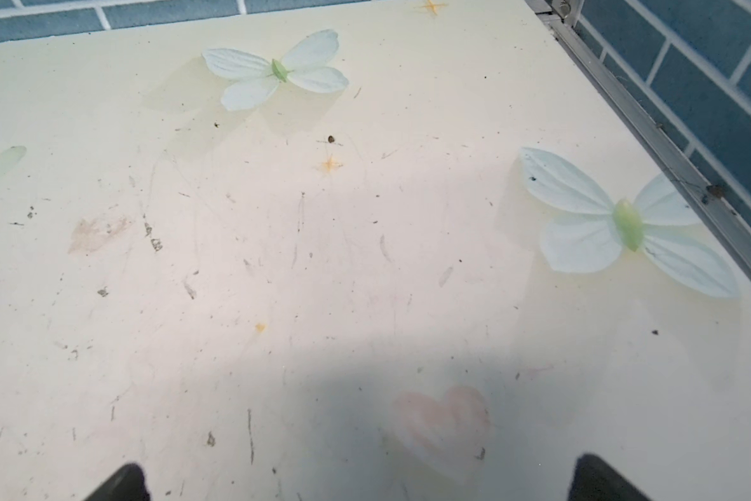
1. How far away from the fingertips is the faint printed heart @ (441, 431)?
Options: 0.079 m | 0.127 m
0.079 m
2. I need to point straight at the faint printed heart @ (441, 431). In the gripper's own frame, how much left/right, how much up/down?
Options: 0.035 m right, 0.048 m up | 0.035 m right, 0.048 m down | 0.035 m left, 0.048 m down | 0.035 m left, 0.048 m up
0.035 m right, 0.048 m down
